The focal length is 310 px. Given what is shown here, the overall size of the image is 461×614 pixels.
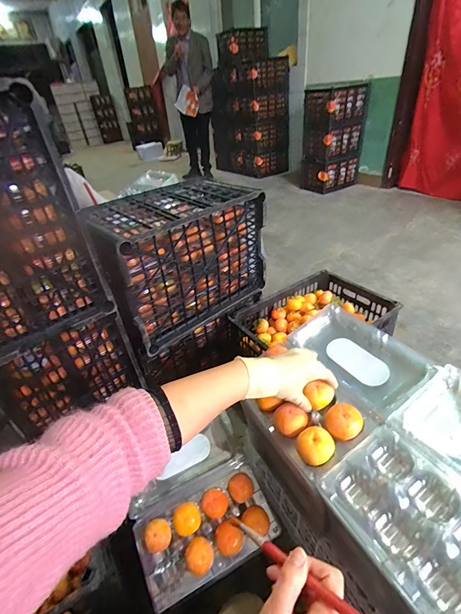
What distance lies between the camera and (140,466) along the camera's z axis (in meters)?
0.316

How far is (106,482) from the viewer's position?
271 mm

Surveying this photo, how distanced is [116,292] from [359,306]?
0.917m

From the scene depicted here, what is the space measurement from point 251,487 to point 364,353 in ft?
1.201

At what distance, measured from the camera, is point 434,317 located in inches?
59.86

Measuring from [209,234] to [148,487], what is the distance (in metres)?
0.652

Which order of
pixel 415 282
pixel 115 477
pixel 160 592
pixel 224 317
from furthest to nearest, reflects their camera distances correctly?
pixel 415 282
pixel 224 317
pixel 160 592
pixel 115 477

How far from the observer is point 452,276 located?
71.23 inches

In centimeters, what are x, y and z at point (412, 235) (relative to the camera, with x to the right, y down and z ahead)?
(146.0, -57.1, 248.2)

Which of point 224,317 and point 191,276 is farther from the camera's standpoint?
point 224,317

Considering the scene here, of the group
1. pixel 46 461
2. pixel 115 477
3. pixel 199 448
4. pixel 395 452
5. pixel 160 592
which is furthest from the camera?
pixel 199 448

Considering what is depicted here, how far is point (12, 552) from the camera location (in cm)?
19.7

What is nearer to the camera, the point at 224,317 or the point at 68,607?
the point at 68,607

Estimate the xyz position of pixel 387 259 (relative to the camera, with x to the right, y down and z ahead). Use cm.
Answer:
(106.4, -32.3, 209.9)

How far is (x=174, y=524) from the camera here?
0.596 metres

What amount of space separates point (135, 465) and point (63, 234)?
583mm

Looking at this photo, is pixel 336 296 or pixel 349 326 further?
pixel 336 296

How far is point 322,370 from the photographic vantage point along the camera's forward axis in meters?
0.511

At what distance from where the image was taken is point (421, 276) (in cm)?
184.0

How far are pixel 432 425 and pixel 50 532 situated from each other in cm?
50.3

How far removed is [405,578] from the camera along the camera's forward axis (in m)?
0.355

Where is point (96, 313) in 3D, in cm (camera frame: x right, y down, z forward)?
(-34.0, 1.6, 78.6)

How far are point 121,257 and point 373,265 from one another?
70.97 inches
